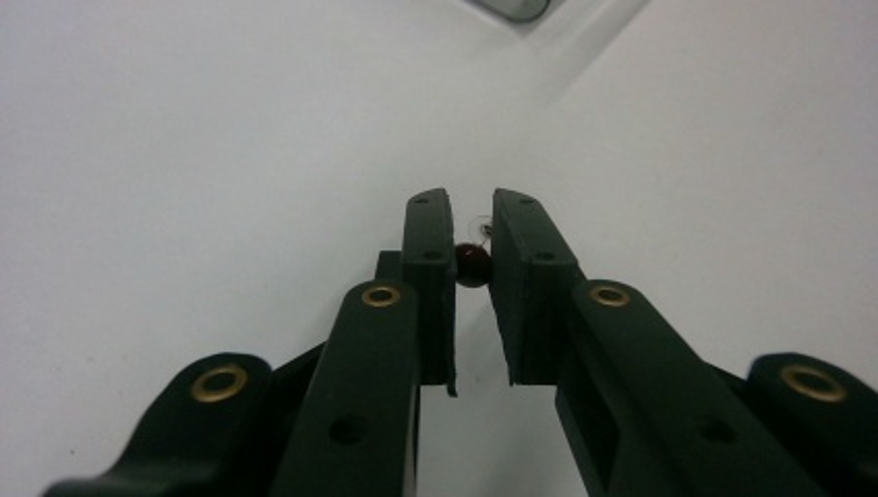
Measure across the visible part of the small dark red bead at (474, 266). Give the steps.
Physical span ≈ 1.0 cm
Endpoints: (474, 245), (474, 286)
Apparent span = 286 − 245 = 41 px
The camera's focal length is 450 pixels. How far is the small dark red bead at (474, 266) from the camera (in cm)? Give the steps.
Depth = focal length × physical span ÷ apparent span = 450 × 1.0 ÷ 41 = 11.0 cm
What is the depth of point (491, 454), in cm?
11.8
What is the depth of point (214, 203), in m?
0.150
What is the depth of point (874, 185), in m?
0.150
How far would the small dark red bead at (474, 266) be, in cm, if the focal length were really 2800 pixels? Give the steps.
Depth = focal length × physical span ÷ apparent span = 2800 × 1.0 ÷ 41 = 68.3 cm
